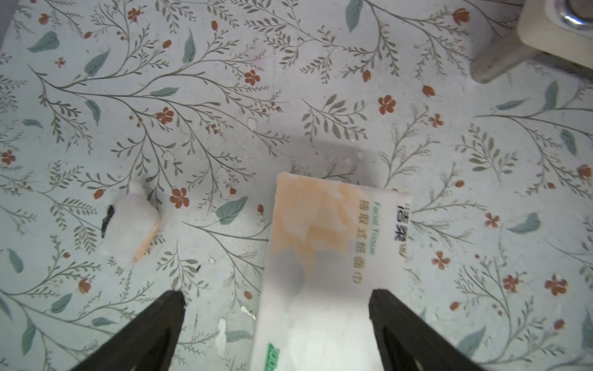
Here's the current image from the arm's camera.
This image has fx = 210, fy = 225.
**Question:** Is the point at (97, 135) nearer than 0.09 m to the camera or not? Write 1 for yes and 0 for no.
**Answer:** 0

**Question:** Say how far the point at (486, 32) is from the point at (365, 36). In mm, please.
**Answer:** 107 mm

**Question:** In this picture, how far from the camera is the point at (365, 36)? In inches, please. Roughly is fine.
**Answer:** 8 in

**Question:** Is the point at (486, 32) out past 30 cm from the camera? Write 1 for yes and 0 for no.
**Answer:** 0

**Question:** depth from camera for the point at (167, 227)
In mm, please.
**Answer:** 188 mm

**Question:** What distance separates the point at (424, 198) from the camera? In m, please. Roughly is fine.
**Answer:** 0.18 m

